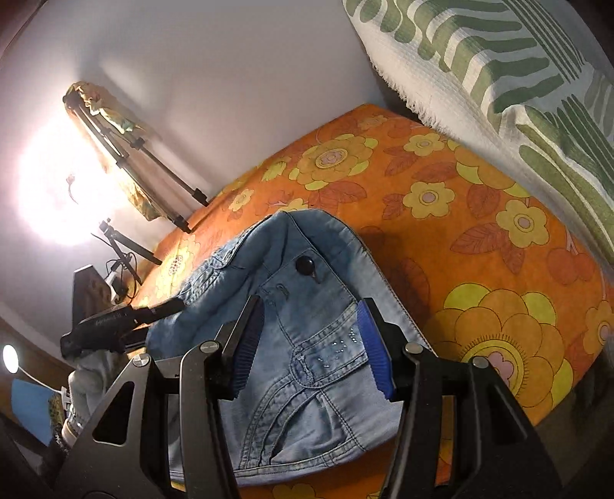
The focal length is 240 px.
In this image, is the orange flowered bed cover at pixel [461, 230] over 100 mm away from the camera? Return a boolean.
true
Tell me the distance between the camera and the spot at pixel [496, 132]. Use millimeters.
225 mm
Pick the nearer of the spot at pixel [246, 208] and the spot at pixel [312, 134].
the spot at pixel [246, 208]
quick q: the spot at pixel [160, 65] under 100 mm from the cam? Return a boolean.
false
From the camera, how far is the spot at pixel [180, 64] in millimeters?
342 mm
